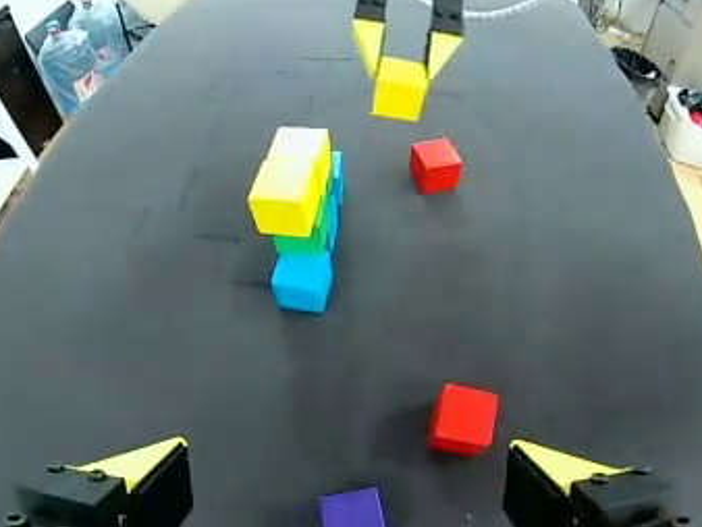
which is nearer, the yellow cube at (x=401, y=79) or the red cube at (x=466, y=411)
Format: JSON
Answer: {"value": "red cube"}
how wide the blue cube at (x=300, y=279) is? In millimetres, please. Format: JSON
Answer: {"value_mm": 37}
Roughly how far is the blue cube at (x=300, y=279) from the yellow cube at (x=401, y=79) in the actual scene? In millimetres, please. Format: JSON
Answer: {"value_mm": 140}
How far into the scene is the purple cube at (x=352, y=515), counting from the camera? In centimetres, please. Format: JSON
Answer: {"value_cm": 19.2}
